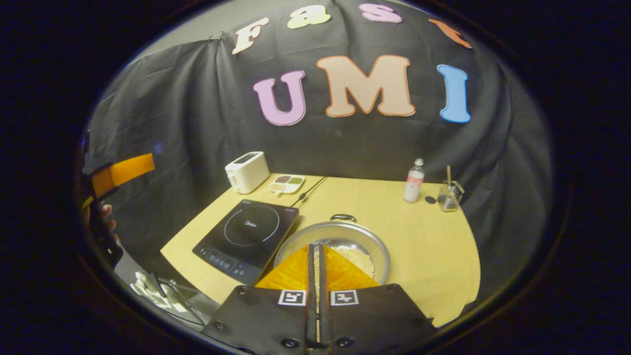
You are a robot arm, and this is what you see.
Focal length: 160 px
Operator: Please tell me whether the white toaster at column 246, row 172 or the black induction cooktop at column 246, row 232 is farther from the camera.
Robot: The white toaster.
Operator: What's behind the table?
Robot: A black curtain with colourful letters on it hangs behind the table.
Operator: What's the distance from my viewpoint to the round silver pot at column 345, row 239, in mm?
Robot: 407 millimeters.
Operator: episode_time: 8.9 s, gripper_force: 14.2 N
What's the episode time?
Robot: 8.9 s
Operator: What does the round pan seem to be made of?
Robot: Shiny metal
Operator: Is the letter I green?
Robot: No, it's blue.
